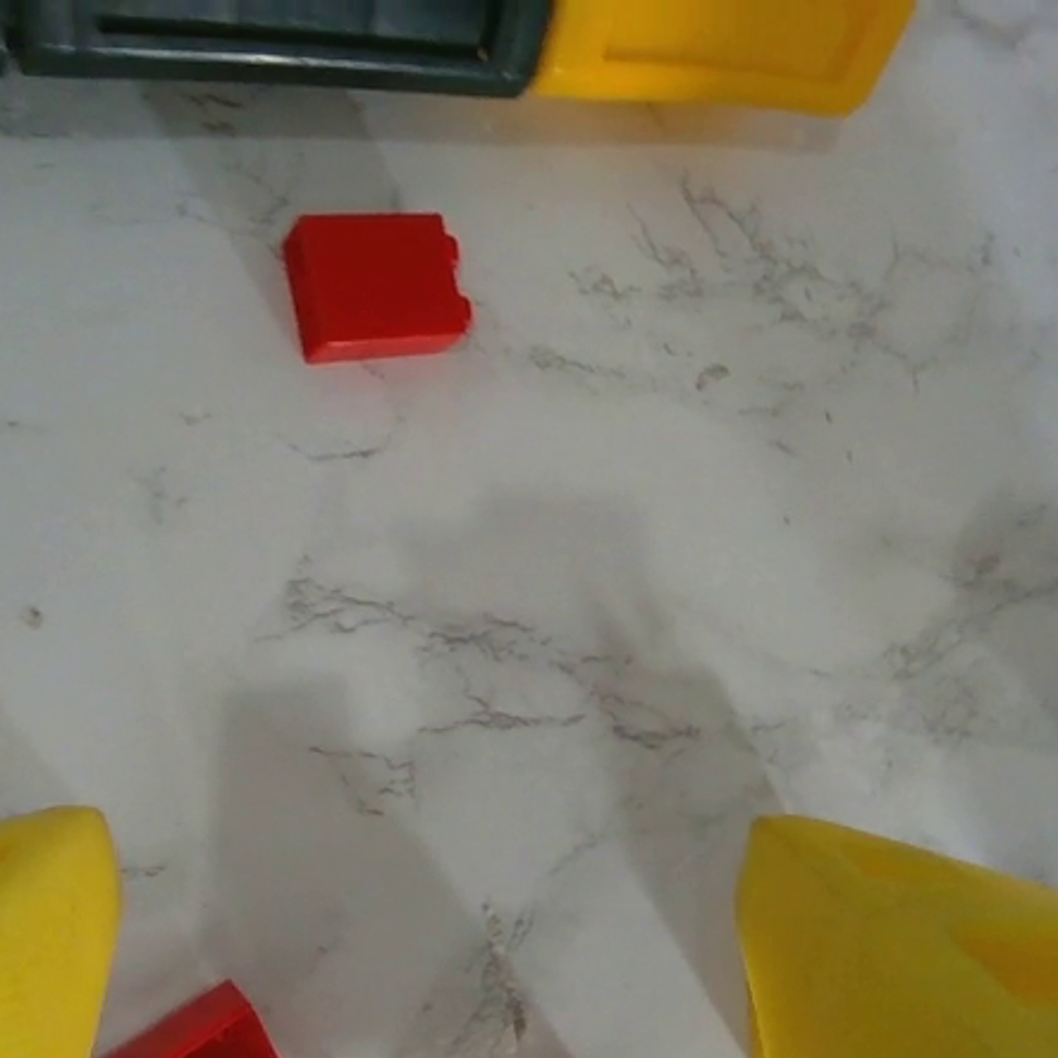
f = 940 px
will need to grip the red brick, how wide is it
about 4.2 centimeters

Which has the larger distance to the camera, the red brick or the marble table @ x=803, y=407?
the marble table

